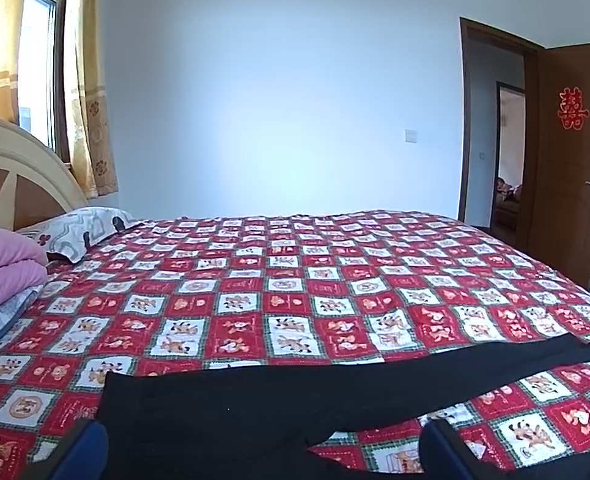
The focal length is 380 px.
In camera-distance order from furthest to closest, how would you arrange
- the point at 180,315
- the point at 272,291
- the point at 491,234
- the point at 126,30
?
1. the point at 491,234
2. the point at 126,30
3. the point at 272,291
4. the point at 180,315

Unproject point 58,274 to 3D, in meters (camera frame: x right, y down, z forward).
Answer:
(-0.662, 0.071, 0.901)

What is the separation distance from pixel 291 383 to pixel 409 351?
0.223 m

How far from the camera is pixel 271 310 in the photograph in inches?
27.89

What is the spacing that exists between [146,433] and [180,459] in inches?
2.34

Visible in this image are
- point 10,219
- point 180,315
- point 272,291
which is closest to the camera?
point 180,315

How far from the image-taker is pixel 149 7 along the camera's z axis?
6.956ft

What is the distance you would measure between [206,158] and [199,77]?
22.52 inches

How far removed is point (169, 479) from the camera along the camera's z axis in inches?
11.32

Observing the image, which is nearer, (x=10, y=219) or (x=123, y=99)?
(x=10, y=219)

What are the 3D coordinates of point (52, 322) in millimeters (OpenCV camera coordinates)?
(-484, 147, 621)

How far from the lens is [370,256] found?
3.586 ft

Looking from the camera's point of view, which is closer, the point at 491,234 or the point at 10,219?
the point at 10,219

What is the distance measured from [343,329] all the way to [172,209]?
2082 mm

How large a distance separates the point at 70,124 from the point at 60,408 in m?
1.725

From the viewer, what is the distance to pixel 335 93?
8.003 ft

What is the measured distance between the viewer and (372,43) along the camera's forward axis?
2.369 metres

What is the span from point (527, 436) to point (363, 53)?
2563 mm

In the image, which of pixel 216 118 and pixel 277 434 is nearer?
pixel 277 434

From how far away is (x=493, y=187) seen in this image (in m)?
4.287

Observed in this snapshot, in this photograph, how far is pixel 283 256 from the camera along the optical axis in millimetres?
1054

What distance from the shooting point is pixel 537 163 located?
2.677 metres

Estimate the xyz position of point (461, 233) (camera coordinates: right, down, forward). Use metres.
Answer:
(0.652, -0.048, 1.368)
